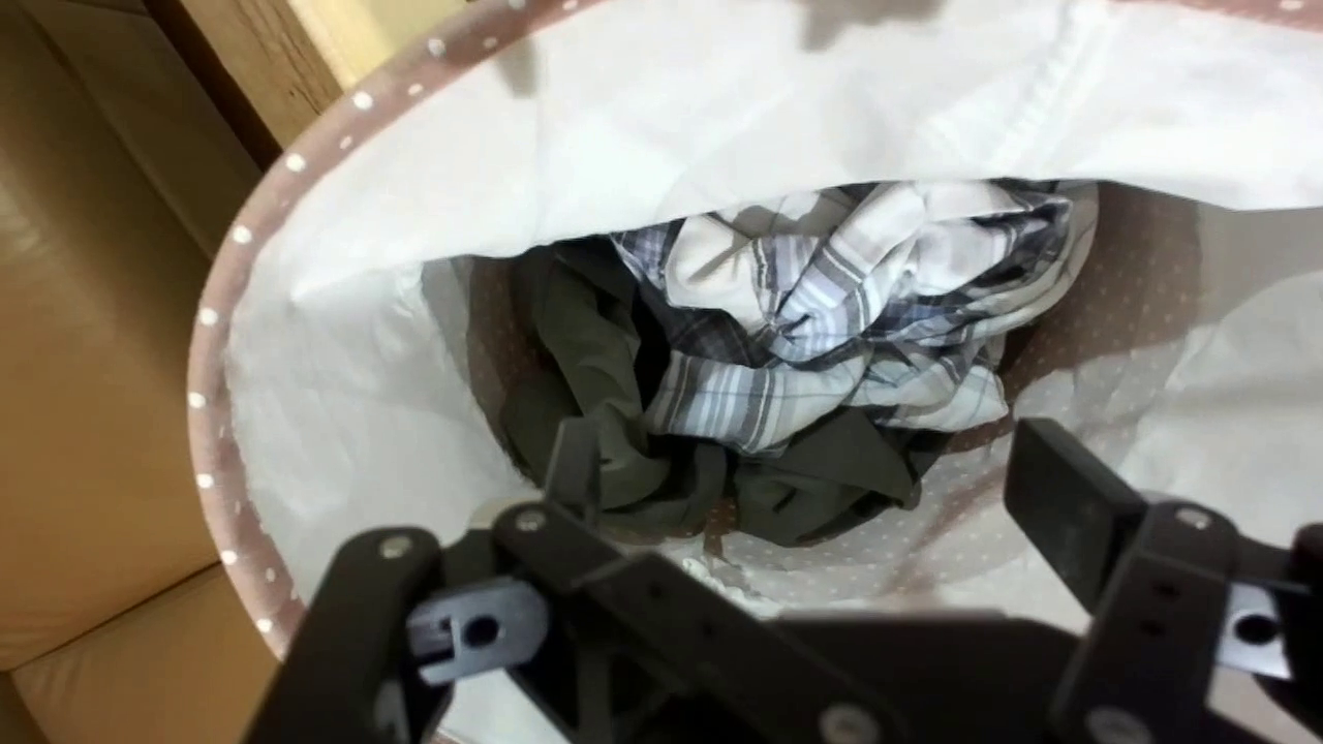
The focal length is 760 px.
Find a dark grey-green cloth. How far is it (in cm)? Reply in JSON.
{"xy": [806, 492], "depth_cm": 49.0}
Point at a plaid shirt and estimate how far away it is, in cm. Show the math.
Location: (865, 342)
Endpoints: (667, 334), (1066, 289)
Apparent span = √((1066 - 667)² + (334 - 289)²) = 402 px
True span ≈ 22.3 cm
Distance from the camera = focal length · true span / apparent span = 760 · 22.3 / 402 = 42.2 cm
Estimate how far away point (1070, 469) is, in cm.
13.7
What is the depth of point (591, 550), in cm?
10.7
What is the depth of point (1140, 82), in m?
0.221
